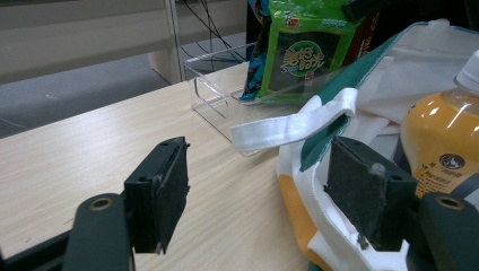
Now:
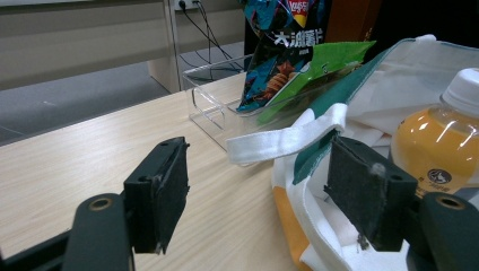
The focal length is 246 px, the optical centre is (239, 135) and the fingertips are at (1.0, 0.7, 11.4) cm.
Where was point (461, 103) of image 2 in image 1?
[477, 84]
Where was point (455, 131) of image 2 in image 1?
[470, 114]
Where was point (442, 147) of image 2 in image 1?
[455, 131]
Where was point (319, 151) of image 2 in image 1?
[328, 137]
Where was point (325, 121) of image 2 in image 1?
[335, 106]
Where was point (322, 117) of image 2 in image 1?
[331, 103]
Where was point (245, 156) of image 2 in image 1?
[251, 143]
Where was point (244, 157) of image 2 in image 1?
[249, 144]
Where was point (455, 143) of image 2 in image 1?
[470, 127]
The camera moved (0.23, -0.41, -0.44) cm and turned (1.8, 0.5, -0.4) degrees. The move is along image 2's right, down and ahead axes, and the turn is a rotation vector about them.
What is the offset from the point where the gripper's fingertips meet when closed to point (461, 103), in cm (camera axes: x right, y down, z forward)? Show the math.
Same point in image 1: (477, 84)
Lens distortion: small
Corrected for the turn = (477, 84) rotated by (-1.8, -0.5, 0.4) degrees = (472, 94)
Shift in x = 472 - 461 = 11 px
Pixels from centre = 472 - 239 = 233 px
Depth = (focal length * move right - pixels from centre * move ahead) / shift = (246 * 0.23 - 233 * (-0.44)) / 11 = (56.58 - (-102.52)) / 11 = 159.1 / 11 = 14.5 cm
Right of the camera = (x - centre x) * depth / focal length = (461 - 239) * 14.5 / 246 = 13.1 cm
Down from the camera = (y - centre y) * depth / focal length = (103 - 135) * 14.5 / 246 = -1.9 cm
Offset = (right, down, depth) - fingertips = (13.1, -1.9, 14.5) - (1.0, 0.7, 11.4) = (12.1, -2.6, 3.1) cm
Between the fingers? no
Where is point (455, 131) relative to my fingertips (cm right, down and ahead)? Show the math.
Same point in image 1: (470, 114)
Lens distortion: small
Corrected for the turn = (470, 114) rotated by (-1.8, -0.5, 0.4) degrees = (466, 123)
Shift in x = 466 - 455 = 11 px
Pixels from centre = 466 - 239 = 227 px
Depth = (focal length * move right - pixels from centre * move ahead) / shift = (246 * 0.23 - 227 * (-0.44)) / 11 = (56.58 - (-99.88)) / 11 = 156.46 / 11 = 14.2 cm
Right of the camera = (x - centre x) * depth / focal length = (455 - 239) * 14.2 / 246 = 12.5 cm
Down from the camera = (y - centre y) * depth / focal length = (131 - 135) * 14.2 / 246 = -0.2 cm
Offset = (right, down, depth) - fingertips = (12.5, -0.2, 14.2) - (1.0, 0.7, 11.4) = (11.5, -0.9, 2.8) cm
Between the fingers? no
